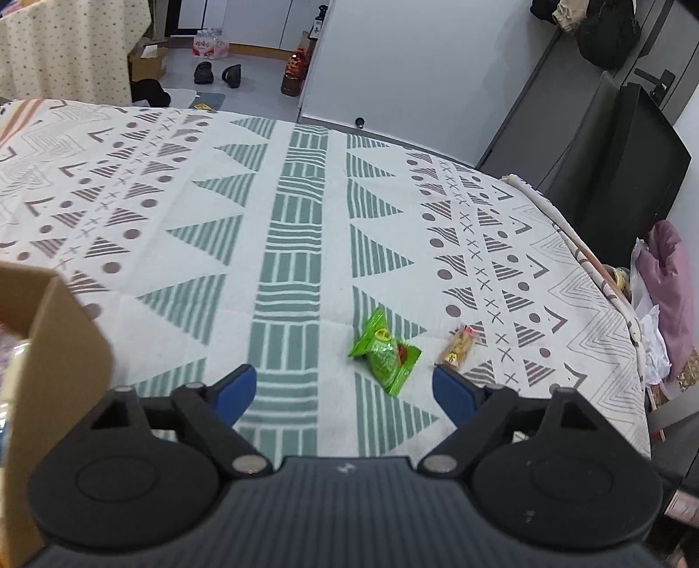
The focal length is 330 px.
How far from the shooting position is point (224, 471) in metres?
0.057

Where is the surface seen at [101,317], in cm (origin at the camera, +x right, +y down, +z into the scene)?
(-19.2, 2.1, 20.2)

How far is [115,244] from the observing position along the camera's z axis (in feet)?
0.806

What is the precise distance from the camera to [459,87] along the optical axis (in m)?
1.181

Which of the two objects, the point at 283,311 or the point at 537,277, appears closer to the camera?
the point at 283,311

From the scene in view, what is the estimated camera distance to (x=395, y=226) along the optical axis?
0.365 m

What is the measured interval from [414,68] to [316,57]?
41.8 centimetres

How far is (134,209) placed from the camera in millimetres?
278

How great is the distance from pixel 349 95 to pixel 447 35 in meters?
0.524

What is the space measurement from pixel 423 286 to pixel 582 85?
1220 mm

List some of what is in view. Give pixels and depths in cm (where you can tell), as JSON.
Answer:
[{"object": "cardboard box", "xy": [57, 345]}, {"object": "bottle", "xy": [295, 74], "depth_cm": 145.5}, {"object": "patterned bedspread", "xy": [288, 245], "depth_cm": 30.6}, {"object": "green snack packet", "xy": [385, 352], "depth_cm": 23.4}, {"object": "black chair", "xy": [621, 171]}, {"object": "small tan snack bar", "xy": [458, 345], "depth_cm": 27.3}]

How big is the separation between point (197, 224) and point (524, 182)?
24.17 inches

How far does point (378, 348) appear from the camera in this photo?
23.3 centimetres

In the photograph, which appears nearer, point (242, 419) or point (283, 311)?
point (242, 419)

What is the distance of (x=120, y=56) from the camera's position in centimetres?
49.3

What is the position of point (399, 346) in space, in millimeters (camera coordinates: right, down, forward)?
(43, 44, 253)

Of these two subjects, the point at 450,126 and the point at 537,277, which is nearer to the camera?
the point at 537,277

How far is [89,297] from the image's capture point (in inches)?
8.14
